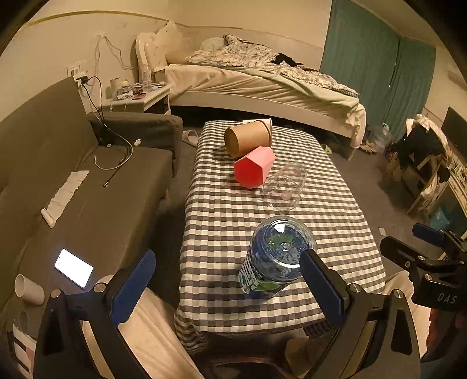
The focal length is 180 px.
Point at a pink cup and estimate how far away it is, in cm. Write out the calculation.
Pixel: (254, 170)
Opposite edges: (247, 154), (264, 181)
Span in pixels = sqrt((264 - 247)**2 + (181 - 154)**2) = 32 px
Actual span ~ 6.1 cm
Distance from the camera = focal length * actual span / span in pixels = 180 * 6.1 / 32 = 34.3 cm
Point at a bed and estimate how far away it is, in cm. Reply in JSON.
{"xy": [263, 84], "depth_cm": 119.6}
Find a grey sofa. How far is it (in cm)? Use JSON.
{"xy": [112, 206], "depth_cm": 54.1}
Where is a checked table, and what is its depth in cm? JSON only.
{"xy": [336, 222], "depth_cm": 32.6}
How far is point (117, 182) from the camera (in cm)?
61.6
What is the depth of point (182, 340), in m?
0.211
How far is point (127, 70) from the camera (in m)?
0.997
